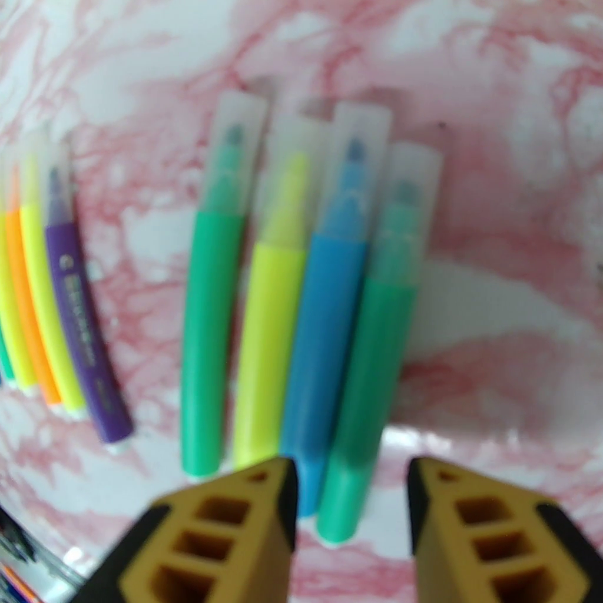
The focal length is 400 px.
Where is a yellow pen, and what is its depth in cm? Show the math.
Location: (299, 141)
Opposite edges: (248, 289), (299, 297)
Span in the image = sqrt((299 - 248)^2 + (297 - 289)^2) = 52 px
Real span: about 1.4 cm
Distance from the camera = focal length * real span / span in the image = 400 * 1.4 / 52 = 10.8 cm
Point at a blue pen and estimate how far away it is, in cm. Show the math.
Location: (338, 248)
Opposite edges: (299, 303), (354, 314)
Span in the image = sqrt((354 - 299)^2 + (314 - 303)^2) = 56 px
Real span: about 1.5 cm
Distance from the camera = focal length * real span / span in the image = 400 * 1.5 / 56 = 10.7 cm
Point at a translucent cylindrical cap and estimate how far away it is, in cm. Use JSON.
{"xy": [360, 124], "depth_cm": 10.5}
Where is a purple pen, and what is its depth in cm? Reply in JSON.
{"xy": [113, 426], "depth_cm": 12.8}
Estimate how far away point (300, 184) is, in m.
0.109
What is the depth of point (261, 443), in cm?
11.3
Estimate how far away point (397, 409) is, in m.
0.117
